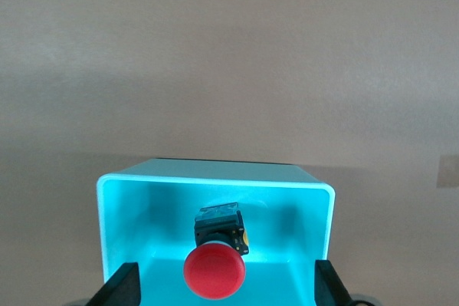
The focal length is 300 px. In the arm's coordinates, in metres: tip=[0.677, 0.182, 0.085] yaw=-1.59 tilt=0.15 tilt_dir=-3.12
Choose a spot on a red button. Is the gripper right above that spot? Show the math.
Red button: pixel (214, 271)
Where the gripper would land: (230, 249)
Gap right in the picture ≈ -0.010 m
Gap up in the picture ≈ -0.011 m
Picture right, in the arm's axes = (cos(yaw), sin(yaw)) = (cos(-1.59), sin(-1.59)) = (-0.019, -1.000)
Picture up, in the arm's axes = (-sin(yaw), cos(yaw)) = (1.000, -0.019)
Move = gap right × picture right + gap up × picture up = -0.010 × (-0.019, -1.000) + (-0.011) × (1.000, -0.019) = (-0.011, 0.010) m
Target = tip + move = (0.677, 0.182) + (-0.011, 0.010) = (0.666, 0.192) m
Length of the move = √((-0.011)² + 0.010²) = 0.015 m
Lined up (within 0.02 m)? 0.015 < 0.02, so yes
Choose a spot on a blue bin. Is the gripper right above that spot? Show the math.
Blue bin: pixel (214, 172)
Where the gripper would land: (230, 249)
Gap right in the picture ≈ -0.010 m
Gap up in the picture ≈ 0.042 m
Picture right, in the arm's axes = (cos(yaw), sin(yaw)) = (cos(-1.59), sin(-1.59)) = (-0.019, -1.000)
Picture up, in the arm's axes = (-sin(yaw), cos(yaw)) = (1.000, -0.019)
Move = gap right × picture right + gap up × picture up = -0.010 × (-0.019, -1.000) + 0.042 × (1.000, -0.019) = (0.042, 0.009) m
Target = tip + move = (0.677, 0.182) + (0.042, 0.009) = (0.719, 0.191) m
Length of the move = √(0.042² + 0.009²) = 0.043 m
Lined up (within 0.02 m)? 0.043 ≥ 0.02, so no
